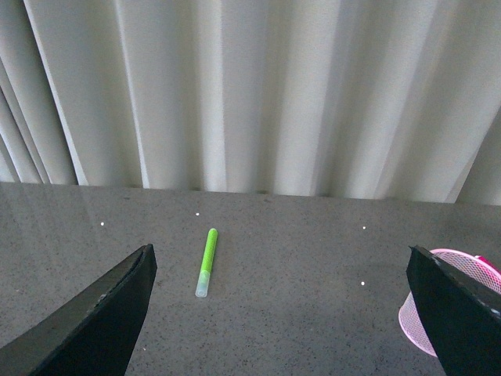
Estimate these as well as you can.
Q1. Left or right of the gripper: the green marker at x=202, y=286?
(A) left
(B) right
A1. (A)

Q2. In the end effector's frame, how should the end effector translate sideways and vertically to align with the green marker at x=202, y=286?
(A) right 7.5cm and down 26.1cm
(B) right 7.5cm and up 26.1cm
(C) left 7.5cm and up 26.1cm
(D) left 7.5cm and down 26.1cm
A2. (D)

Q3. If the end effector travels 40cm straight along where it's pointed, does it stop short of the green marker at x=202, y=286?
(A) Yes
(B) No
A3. (B)

